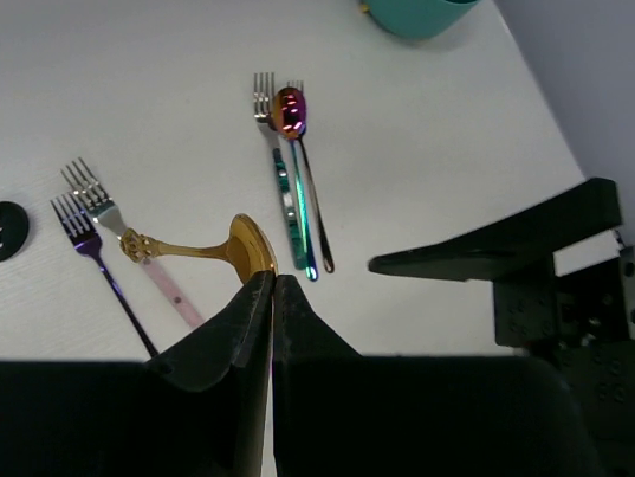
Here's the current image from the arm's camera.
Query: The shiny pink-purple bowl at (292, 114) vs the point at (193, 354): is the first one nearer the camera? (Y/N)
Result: N
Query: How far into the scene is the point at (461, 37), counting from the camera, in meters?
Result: 0.635 m from the camera.
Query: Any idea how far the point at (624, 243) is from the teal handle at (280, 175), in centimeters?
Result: Around 56.6 cm, point to point.
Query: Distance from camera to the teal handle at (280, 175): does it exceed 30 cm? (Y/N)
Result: Y
